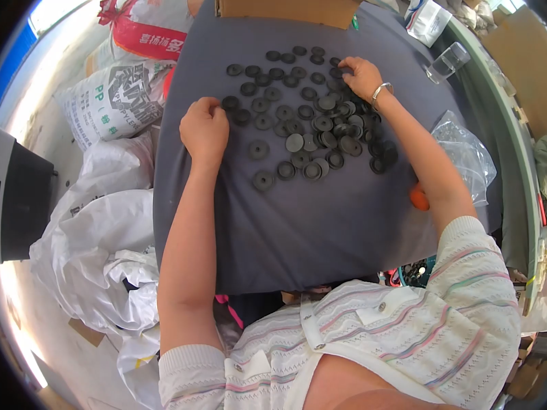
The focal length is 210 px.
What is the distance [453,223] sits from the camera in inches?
7.85

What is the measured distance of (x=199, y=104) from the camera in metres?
0.283

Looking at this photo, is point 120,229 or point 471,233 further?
point 120,229

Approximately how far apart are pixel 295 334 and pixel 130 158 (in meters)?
0.731

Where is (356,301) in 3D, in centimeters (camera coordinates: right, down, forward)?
(11.1, 13.3, 24.9)

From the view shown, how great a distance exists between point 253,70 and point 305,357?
1.614 ft

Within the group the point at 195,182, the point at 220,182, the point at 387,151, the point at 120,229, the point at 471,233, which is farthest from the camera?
the point at 120,229

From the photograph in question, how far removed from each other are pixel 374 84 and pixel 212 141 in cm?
29.3

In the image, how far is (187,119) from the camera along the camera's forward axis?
281mm

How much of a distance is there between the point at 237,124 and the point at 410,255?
415mm

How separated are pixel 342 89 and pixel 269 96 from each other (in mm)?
160

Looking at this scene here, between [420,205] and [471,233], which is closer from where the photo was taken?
[471,233]

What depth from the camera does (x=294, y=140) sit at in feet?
1.123

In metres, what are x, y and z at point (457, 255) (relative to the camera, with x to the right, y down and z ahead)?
(0.212, 0.061, 0.169)

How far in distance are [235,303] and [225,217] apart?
7.14 inches

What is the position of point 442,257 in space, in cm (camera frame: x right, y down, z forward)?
(20.6, 6.7, 19.1)

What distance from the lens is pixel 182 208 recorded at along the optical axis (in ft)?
0.912

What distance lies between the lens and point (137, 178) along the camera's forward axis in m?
0.612

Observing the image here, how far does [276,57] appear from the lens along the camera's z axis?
382 mm

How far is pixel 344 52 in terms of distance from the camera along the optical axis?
417mm

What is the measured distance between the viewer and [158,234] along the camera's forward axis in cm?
31.6

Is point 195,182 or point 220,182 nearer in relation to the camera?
point 195,182

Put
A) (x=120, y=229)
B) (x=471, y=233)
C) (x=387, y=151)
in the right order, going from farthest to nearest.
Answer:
(x=120, y=229) → (x=387, y=151) → (x=471, y=233)
